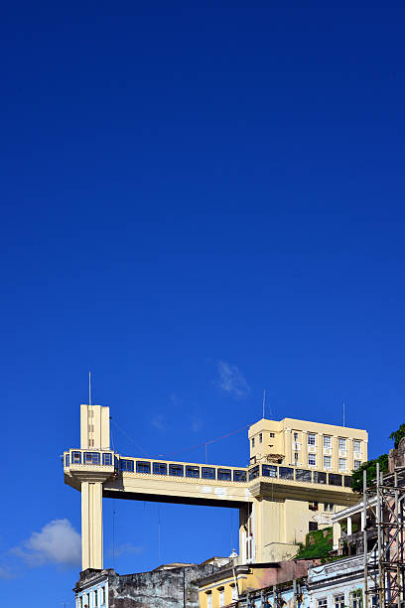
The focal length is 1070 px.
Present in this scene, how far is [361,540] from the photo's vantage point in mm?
72312

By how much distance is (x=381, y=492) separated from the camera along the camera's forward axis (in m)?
62.9

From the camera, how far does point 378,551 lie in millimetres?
61062

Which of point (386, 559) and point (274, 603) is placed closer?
point (386, 559)

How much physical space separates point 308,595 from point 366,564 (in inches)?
338

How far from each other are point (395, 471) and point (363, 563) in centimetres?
575

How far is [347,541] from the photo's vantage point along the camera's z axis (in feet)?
248

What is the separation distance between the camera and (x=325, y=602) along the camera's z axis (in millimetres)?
66438

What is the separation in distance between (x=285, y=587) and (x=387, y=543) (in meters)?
12.2

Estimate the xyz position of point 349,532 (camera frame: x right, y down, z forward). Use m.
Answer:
(10.76, 16.70, 77.81)

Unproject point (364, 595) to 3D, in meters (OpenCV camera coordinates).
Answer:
(9.31, 16.72, 61.19)

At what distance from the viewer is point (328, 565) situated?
66.6 meters

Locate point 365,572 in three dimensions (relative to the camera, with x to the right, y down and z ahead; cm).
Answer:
(933, 1534, 6091)

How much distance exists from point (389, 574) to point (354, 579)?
11.4 ft

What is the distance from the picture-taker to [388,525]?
61.3 metres

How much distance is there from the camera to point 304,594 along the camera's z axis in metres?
69.1

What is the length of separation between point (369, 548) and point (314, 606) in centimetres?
520

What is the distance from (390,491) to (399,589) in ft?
19.6

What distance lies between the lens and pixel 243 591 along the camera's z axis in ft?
262

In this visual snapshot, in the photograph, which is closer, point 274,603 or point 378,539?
point 378,539
